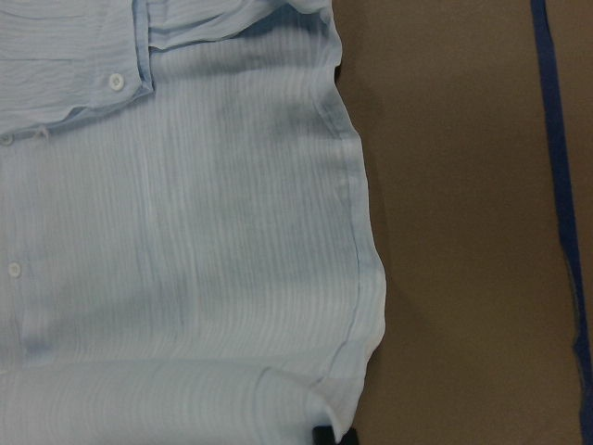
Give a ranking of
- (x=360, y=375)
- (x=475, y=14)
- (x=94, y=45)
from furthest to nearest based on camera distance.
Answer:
(x=94, y=45), (x=475, y=14), (x=360, y=375)

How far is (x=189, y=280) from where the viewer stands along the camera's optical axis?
0.316 metres

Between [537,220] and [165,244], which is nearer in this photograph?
[537,220]

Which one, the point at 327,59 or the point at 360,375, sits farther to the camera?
the point at 327,59

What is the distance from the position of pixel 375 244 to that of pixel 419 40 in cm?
13.4

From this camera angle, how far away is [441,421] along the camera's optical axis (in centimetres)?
27.4

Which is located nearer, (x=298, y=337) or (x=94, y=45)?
(x=298, y=337)

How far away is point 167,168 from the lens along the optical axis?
32.0 cm

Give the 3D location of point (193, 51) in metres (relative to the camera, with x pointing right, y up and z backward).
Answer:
(-0.076, 0.123, -0.310)

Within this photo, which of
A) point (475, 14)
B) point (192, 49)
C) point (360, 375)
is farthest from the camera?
point (192, 49)

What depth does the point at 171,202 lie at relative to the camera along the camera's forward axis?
0.319 metres

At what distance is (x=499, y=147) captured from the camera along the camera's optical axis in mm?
264

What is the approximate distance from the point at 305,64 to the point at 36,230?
252mm

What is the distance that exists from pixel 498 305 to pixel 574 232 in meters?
0.062

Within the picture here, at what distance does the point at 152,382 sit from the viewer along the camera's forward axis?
23.5 centimetres

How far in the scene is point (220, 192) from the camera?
1.012 ft

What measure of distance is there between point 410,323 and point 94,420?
0.649ft

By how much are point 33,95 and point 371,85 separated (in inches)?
10.61

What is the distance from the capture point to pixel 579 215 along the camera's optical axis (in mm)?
253

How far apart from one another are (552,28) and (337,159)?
0.491 ft

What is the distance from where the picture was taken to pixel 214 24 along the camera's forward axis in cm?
30.6

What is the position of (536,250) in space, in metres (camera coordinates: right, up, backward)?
(0.145, -0.018, -0.260)

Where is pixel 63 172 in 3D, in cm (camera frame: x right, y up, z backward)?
(-18.7, 3.9, -34.2)
